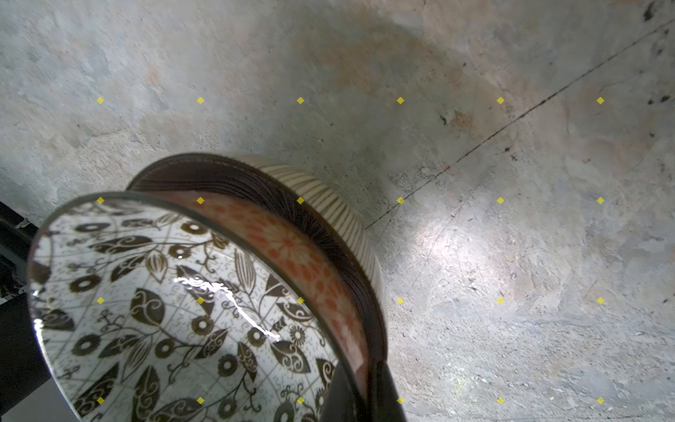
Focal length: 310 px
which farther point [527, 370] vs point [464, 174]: point [527, 370]
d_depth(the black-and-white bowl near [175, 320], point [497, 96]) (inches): 1.2
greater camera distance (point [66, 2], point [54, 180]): point [54, 180]
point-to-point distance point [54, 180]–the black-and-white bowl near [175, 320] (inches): 6.4
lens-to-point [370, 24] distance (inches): 4.6
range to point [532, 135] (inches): 4.4
